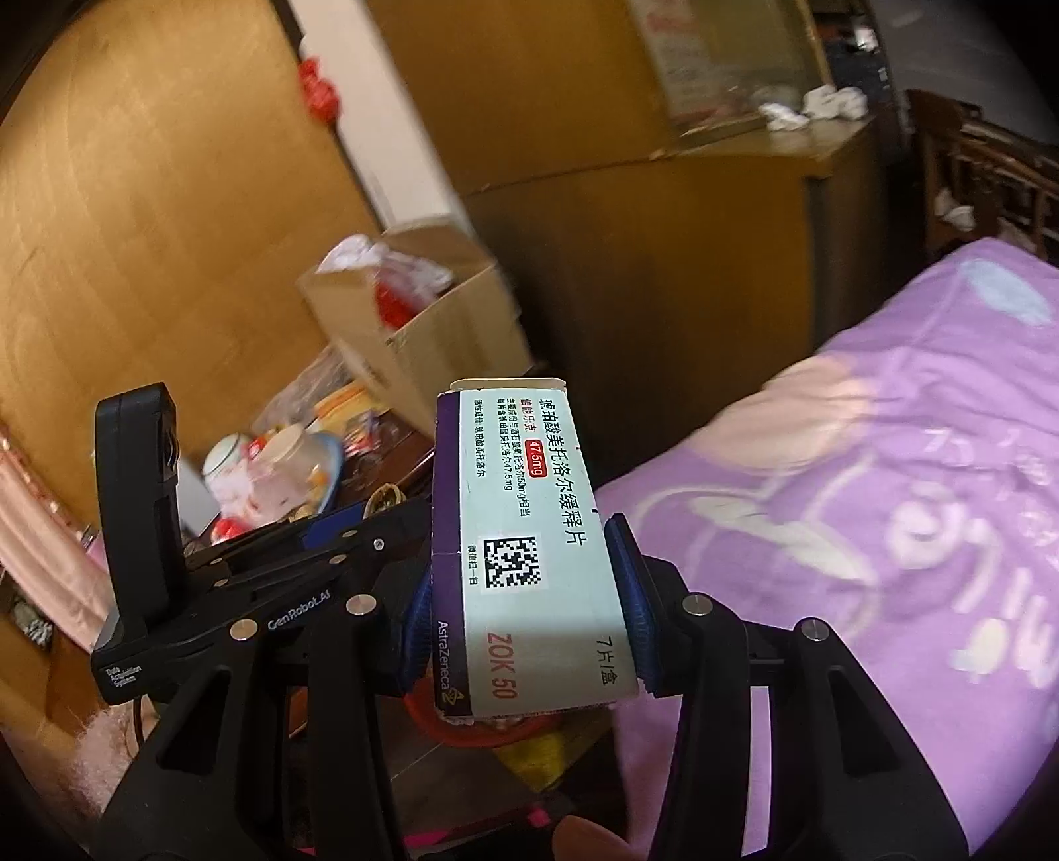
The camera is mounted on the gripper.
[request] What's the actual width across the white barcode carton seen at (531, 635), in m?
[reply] Approximately 0.043 m.
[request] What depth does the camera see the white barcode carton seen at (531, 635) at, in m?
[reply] Approximately 0.081 m.
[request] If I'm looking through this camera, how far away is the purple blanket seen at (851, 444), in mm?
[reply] Approximately 217 mm.
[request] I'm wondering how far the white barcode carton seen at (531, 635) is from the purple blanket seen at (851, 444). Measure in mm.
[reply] Approximately 260 mm.
